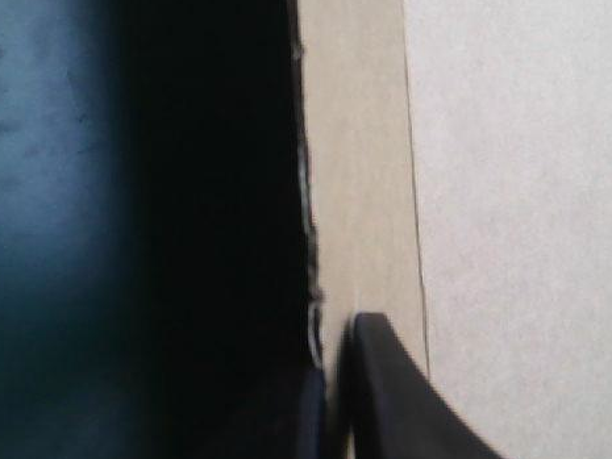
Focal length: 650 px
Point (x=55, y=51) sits 13.1 cm from the camera.
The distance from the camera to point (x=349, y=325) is 11.2 cm.
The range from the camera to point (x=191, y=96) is 14.4 cm.
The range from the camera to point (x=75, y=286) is 13.8 cm.
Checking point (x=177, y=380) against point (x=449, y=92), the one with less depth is point (x=177, y=380).
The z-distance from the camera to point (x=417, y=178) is 18.9 cm.
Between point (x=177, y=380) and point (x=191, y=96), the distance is 6.4 cm.
